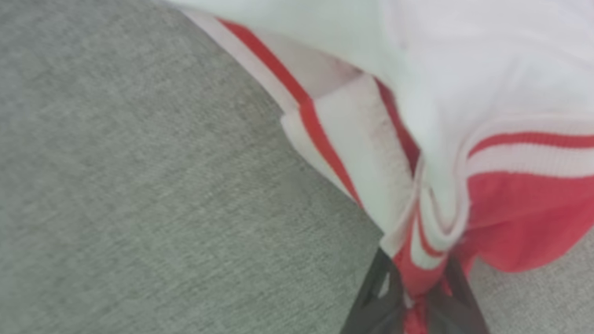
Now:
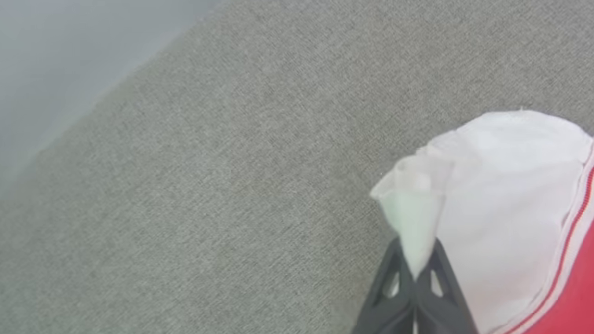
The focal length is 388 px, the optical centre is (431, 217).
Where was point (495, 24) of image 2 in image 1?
out of view
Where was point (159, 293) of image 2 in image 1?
out of view
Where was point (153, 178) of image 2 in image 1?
out of view
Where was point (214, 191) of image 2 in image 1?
out of view
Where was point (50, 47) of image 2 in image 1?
out of view
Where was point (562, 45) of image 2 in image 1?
out of view
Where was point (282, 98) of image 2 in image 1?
out of view
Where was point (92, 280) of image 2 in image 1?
out of view
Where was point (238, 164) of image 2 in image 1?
out of view
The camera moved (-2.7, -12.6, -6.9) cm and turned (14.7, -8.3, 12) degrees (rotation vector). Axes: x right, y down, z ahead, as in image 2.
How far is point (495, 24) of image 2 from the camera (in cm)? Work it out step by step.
Same point in image 1: out of view, so can't triangulate
Depth ≈ 22.5 cm
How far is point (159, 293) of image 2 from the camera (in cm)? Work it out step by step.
Same point in image 1: out of view, so can't triangulate
Depth ≈ 20.3 cm
